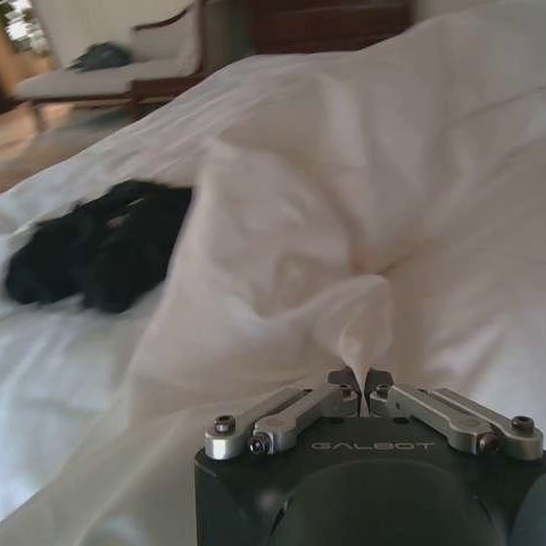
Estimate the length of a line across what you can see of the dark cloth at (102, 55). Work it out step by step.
Actual span: about 43.6 cm
Edge pixels: (75, 59), (129, 52)
Apparent span = sqrt((129 - 75)^2 + (59 - 52)^2) = 54 px
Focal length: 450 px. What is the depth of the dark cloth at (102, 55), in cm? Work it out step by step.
Depth = focal length * actual span / apparent span = 450 * 43.6 / 54 = 363.3 cm
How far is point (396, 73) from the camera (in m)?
0.413
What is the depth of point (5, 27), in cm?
450.0
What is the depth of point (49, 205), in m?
0.789
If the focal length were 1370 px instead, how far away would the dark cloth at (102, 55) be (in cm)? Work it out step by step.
Depth = focal length * actual span / apparent span = 1370 * 43.6 / 54 = 1106.1 cm
